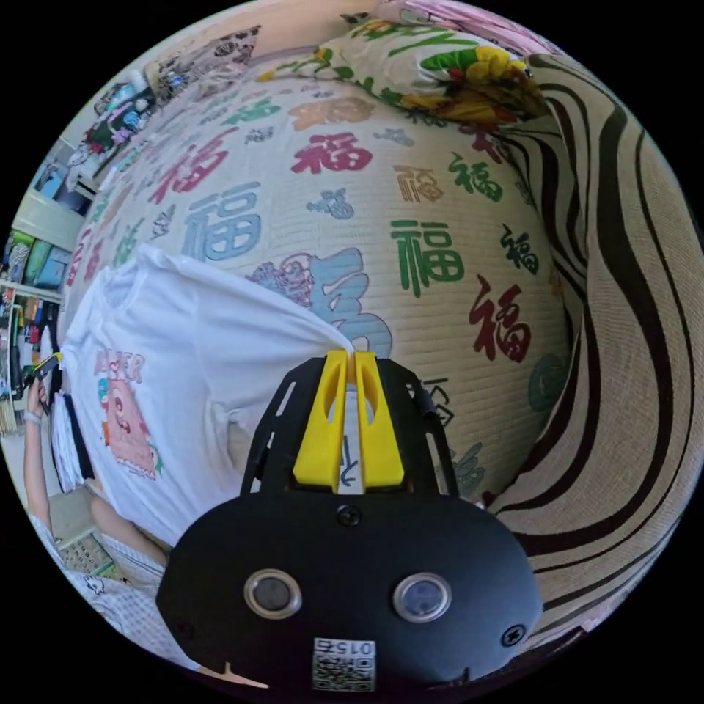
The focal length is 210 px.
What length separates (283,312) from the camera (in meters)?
0.212

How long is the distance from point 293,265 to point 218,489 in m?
0.334

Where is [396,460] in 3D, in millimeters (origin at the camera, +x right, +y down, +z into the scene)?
(15, 35, 63)

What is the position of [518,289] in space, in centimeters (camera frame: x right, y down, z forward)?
(26.2, -10.3, 24.8)

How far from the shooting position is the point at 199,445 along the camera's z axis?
0.230 metres

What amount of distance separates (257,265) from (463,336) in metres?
0.280

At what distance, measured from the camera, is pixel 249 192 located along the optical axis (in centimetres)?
24.0

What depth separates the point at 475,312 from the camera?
0.801 ft

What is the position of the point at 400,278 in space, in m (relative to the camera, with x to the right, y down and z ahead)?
(0.062, -0.096, 0.241)

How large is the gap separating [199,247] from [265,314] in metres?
0.179

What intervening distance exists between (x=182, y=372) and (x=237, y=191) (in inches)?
11.56

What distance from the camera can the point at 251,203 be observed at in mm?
239

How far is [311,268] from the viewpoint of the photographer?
235 mm

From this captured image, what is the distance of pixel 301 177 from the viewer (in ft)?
0.792

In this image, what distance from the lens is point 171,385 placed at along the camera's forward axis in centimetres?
23.0

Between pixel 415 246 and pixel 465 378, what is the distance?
0.602 ft

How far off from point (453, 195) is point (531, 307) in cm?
21.9

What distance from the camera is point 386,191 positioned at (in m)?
0.244
